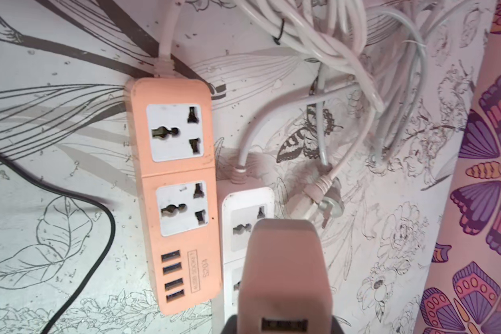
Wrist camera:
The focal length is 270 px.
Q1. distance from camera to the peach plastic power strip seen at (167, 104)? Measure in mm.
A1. Somewhere near 169 millimeters.

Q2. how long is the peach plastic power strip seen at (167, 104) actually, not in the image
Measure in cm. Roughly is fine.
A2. It's 16 centimeters long.

